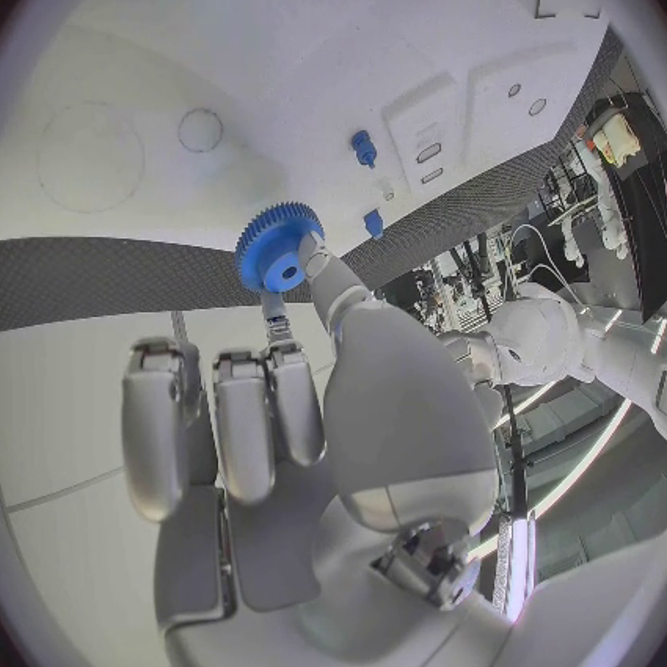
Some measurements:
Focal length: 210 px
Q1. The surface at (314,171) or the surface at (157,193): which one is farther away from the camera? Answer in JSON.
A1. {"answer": "surface at (314,171)"}

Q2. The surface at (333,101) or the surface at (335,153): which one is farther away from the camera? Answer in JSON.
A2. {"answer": "surface at (335,153)"}

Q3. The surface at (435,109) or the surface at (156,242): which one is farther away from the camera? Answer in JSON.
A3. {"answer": "surface at (156,242)"}

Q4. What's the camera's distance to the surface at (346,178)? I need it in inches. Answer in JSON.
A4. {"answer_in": 6.3}

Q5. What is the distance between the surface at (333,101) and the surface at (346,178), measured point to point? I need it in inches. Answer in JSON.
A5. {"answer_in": 2.7}

